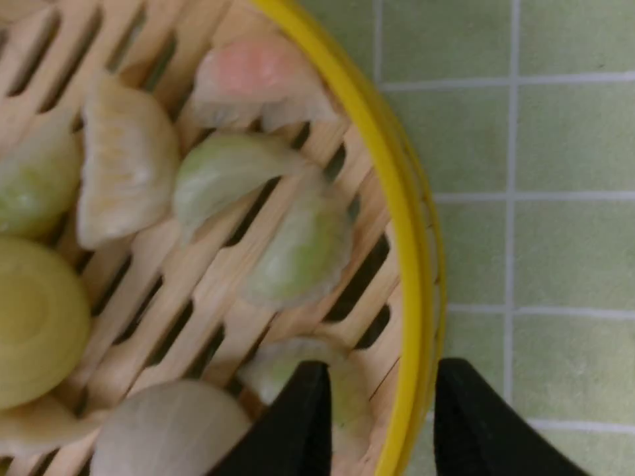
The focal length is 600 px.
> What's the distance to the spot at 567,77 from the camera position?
About 0.20 m from the camera.
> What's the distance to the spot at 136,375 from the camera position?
About 0.21 m from the camera.
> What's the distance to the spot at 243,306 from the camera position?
About 0.20 m from the camera.
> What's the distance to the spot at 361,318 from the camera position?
About 0.19 m from the camera.
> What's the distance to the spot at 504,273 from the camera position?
About 0.20 m from the camera.
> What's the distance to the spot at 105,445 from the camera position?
About 0.18 m from the camera.
